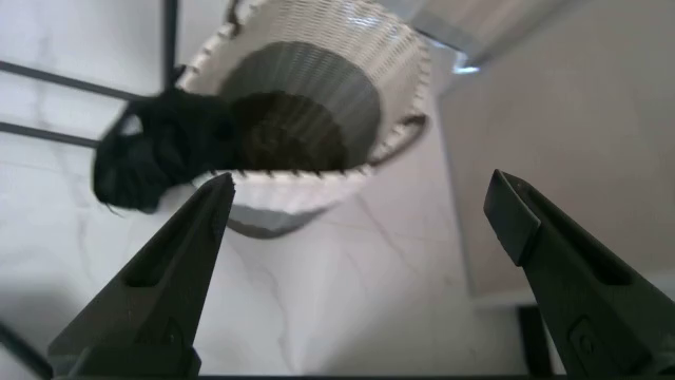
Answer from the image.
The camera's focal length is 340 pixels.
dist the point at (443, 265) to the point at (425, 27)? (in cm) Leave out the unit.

97.9

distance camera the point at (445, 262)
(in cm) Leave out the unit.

108.9

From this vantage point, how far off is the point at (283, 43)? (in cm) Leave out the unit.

68.8

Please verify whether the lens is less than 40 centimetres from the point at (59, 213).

nope

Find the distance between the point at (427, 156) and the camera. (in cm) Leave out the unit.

122.2

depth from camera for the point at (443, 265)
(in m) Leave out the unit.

1.081

